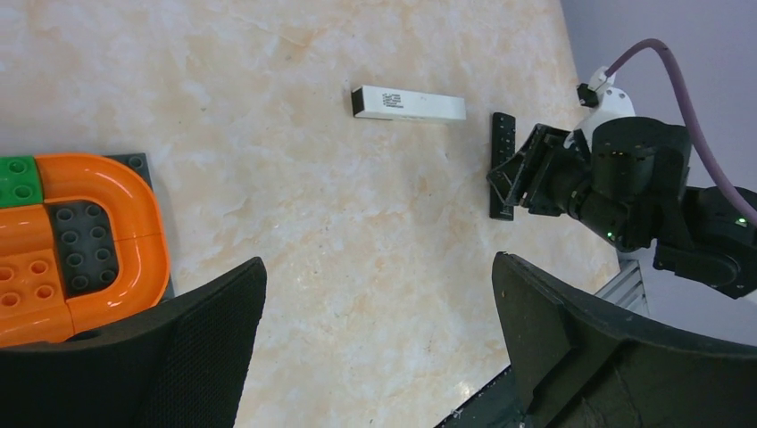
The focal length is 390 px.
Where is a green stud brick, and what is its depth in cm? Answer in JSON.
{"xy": [20, 176], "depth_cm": 24.0}
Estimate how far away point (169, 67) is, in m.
0.319
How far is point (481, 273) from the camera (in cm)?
51.4
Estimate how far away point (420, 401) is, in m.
0.442
